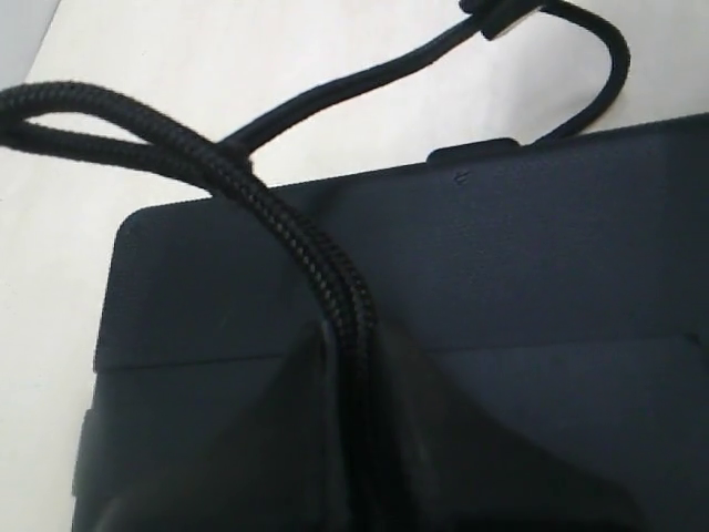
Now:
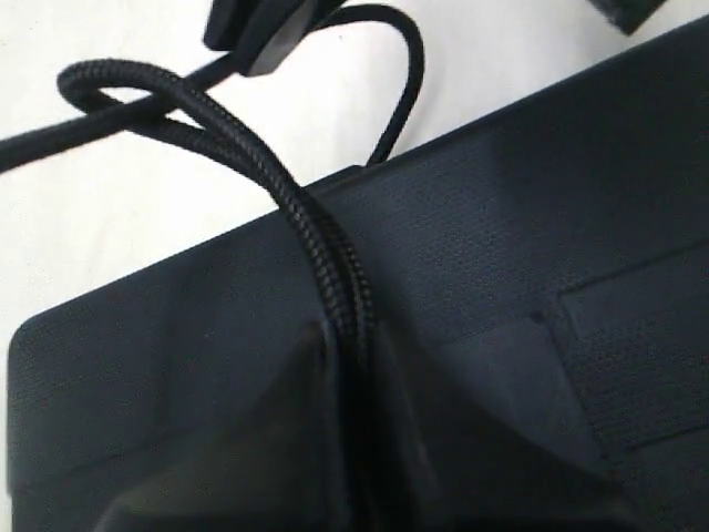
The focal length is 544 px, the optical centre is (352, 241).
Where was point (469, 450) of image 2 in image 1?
on the gripper
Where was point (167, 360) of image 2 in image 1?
[278, 283]
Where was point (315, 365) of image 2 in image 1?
on the gripper
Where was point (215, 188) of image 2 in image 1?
[328, 129]
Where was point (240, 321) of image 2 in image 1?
[361, 265]
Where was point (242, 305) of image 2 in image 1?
[366, 249]
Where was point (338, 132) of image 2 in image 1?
[470, 101]
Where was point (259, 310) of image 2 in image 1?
[384, 259]
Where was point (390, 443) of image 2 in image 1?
on the gripper
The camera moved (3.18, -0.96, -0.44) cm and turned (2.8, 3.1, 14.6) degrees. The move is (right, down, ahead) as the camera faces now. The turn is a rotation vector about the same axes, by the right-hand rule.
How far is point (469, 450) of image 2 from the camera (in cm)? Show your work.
In image 1: it moves with the camera, so can't triangulate
Depth ≈ 6.7 cm
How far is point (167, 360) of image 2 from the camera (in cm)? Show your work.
In image 1: (278, 283)
Lens distortion: small
Corrected for the turn = (278, 283) rotated by (-2.8, -3.1, -14.6) degrees = (264, 331)
Parallax in x = 264 − 167 = 97 px
Pixels from centre = 264 − 352 = -88 px
Depth = (focal length × move right − pixels from centre × move ahead) ÷ parallax = (544 × 3.18 − (-88) × (-0.44)) ÷ 97 = (1729.92 − 38.72) ÷ 97 = 1691.2 ÷ 97 = 17.4 cm
